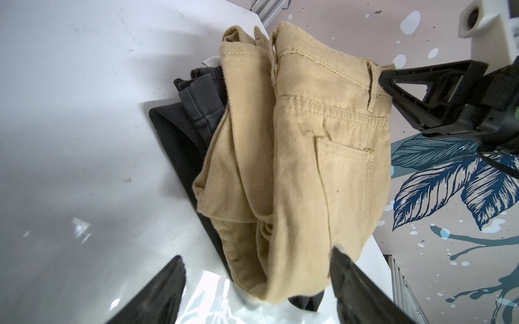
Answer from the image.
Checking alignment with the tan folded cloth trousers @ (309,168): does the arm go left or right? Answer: right
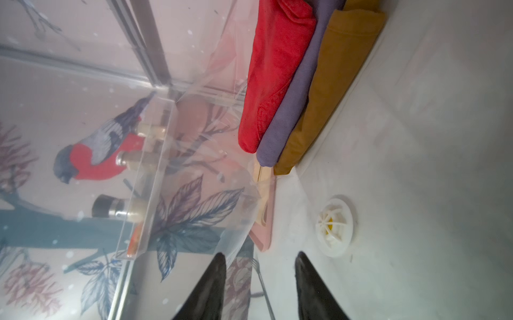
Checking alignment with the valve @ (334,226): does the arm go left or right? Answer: right
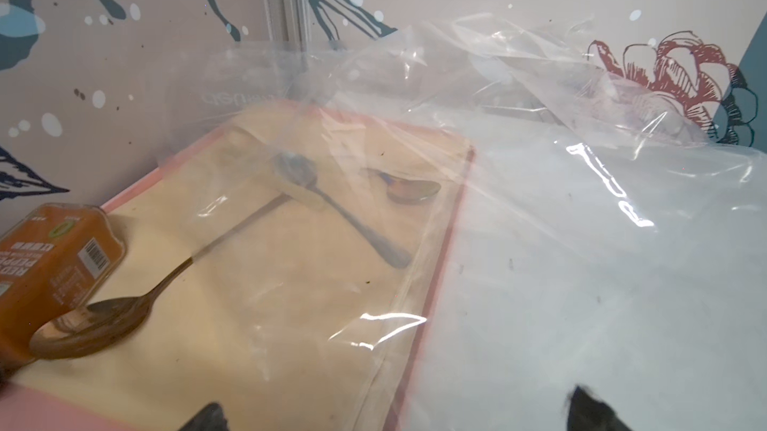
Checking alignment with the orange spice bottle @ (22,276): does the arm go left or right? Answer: left
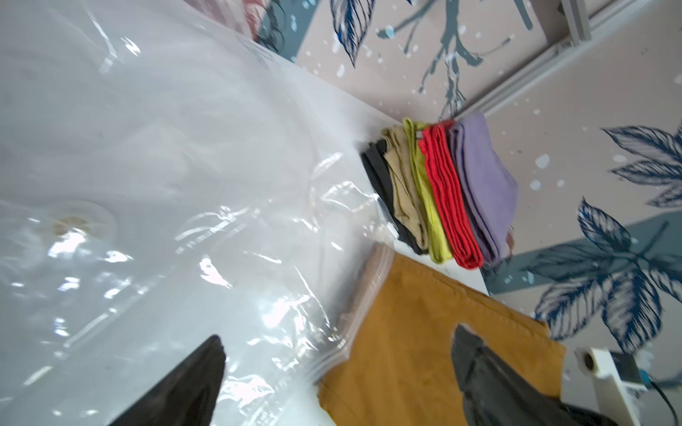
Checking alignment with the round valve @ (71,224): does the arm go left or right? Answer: left
